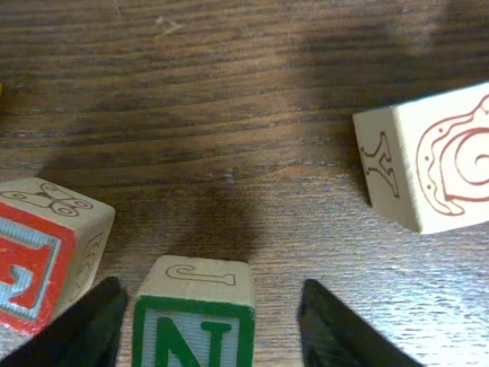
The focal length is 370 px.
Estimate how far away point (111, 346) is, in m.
0.085
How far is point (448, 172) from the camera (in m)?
0.084
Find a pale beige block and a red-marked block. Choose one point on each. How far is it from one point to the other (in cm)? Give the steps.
Pale beige block: at (452, 145), depth ≈ 8.4 cm
Red-marked block: at (29, 236), depth ≈ 8.9 cm
Difference across the image ≈ 10.2 cm
Depth difference = 8.9 - 8.4 = 0.5 cm
Total distance = sqrt(difference across the image^2 + depth difference^2) = sqrt(10.2^2 + 0.5^2) = 10.2 cm
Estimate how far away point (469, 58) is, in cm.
11.1
